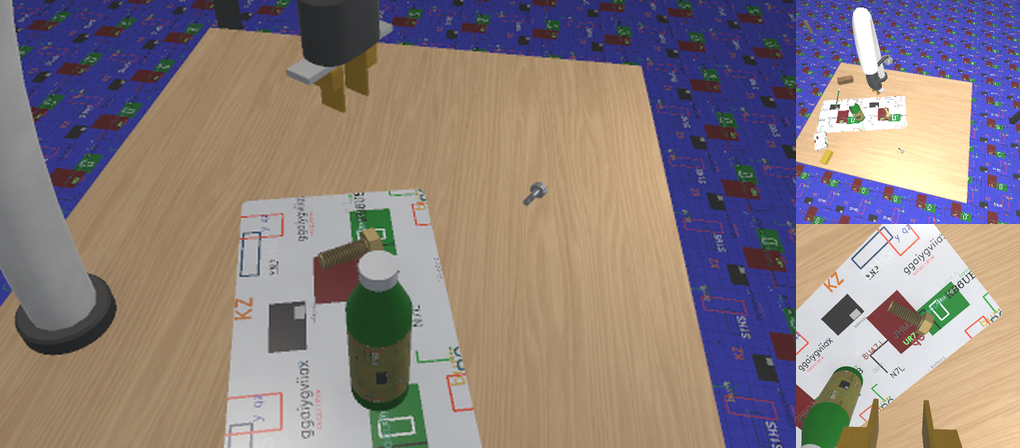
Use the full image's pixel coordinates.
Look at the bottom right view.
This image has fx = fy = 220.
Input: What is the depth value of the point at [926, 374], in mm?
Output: approx. 381 mm
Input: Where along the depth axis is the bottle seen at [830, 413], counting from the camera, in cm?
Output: approx. 26.1 cm
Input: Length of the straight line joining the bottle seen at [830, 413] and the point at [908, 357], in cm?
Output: approx. 15.3 cm
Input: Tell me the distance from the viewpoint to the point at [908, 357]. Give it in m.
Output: approx. 0.371 m
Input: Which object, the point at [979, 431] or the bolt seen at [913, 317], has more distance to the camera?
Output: the point at [979, 431]
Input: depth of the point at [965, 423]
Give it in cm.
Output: approx. 41.4 cm
